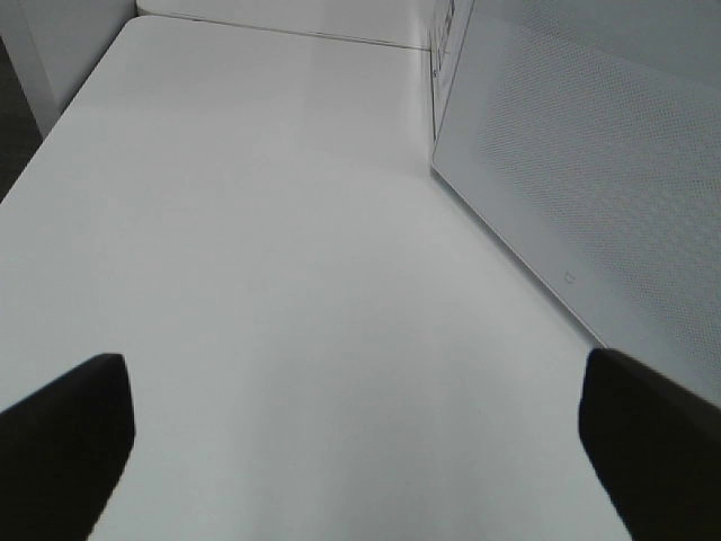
more distant: pixel <614, 25> or pixel <156, 339>	Pixel <156, 339>.
pixel <71, 21> observed depth	21.7 in.
real distance pixel <238, 471> to pixel <156, 339>	4.2 in.
